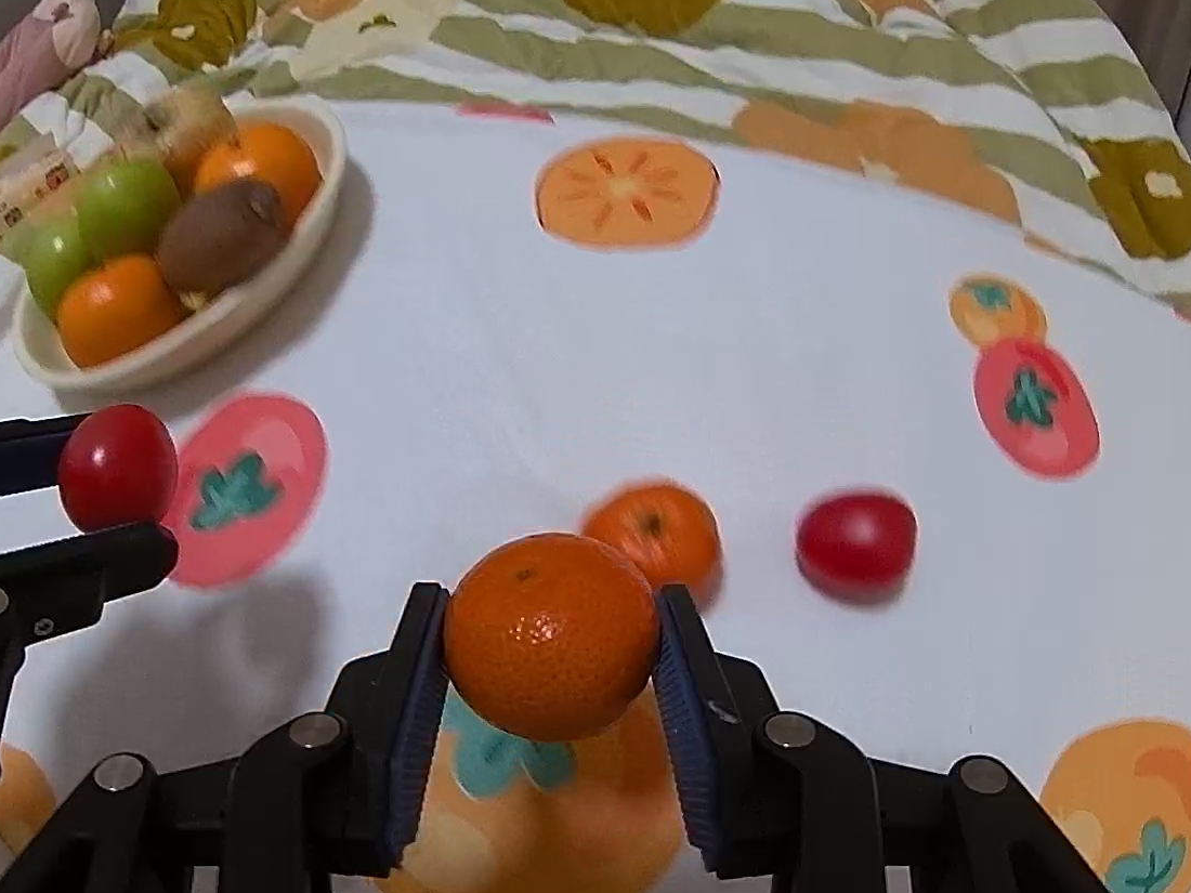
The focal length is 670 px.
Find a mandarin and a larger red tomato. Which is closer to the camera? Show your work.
Mandarin: pixel (551, 625), depth ≈ 9.8 cm
Larger red tomato: pixel (1032, 405), depth ≈ 19.9 cm
Compare the depths: 9.8 < 19.9
Closer to the camera: mandarin
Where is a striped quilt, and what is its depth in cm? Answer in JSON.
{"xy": [978, 82], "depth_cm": 52.3}
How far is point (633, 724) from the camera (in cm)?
17.0
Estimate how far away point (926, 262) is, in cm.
23.9
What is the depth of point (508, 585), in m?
0.10
